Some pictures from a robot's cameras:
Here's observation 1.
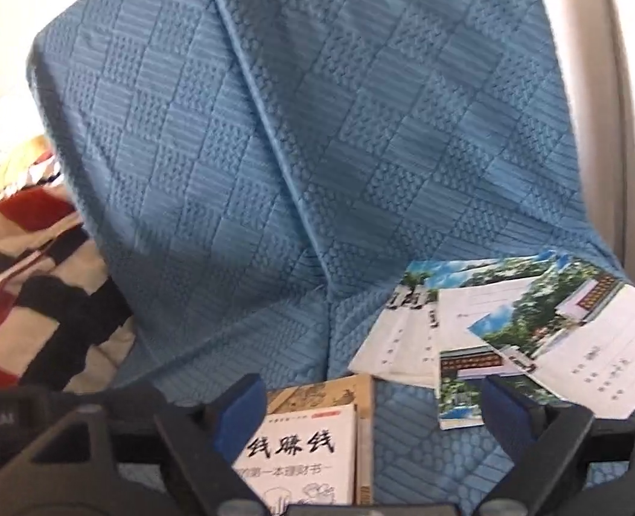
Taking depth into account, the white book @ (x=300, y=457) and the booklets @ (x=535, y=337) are 0.257 m apart.
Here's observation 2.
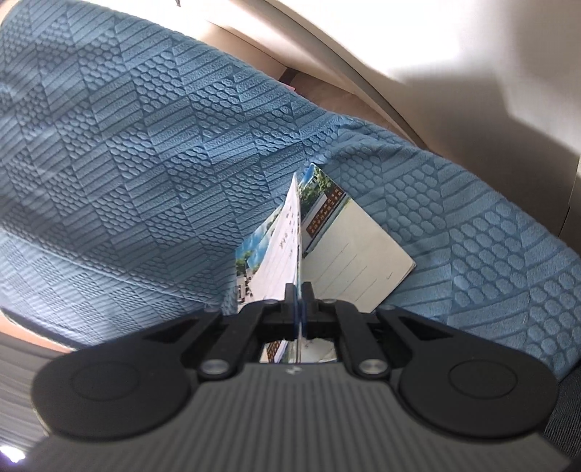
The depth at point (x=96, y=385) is 0.040 m.
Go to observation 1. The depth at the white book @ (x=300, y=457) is 0.366 m.
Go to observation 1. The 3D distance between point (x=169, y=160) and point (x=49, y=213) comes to 0.365 m.
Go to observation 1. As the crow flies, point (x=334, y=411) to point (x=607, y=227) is 0.520 m.
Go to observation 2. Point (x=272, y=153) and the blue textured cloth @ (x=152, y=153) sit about 0.157 m from each other.
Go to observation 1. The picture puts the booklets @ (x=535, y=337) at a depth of 0.404 m.
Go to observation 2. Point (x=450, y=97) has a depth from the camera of 0.261 m.
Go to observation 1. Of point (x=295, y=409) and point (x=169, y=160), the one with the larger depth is point (x=169, y=160).
